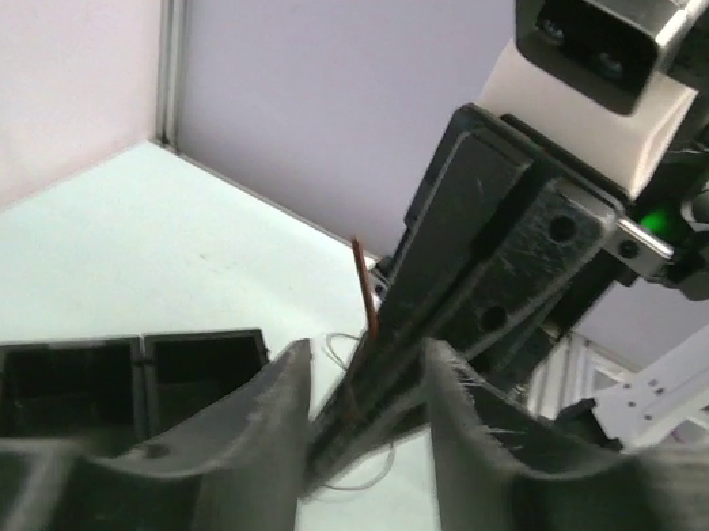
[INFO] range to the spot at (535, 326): 7 in
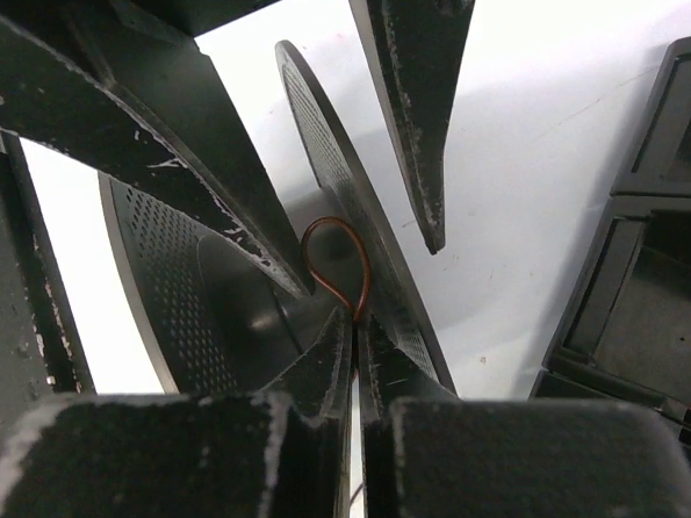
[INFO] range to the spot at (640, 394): 9 in
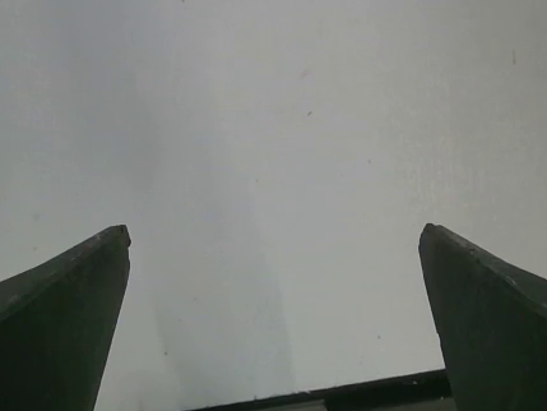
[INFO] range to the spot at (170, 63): 13 in
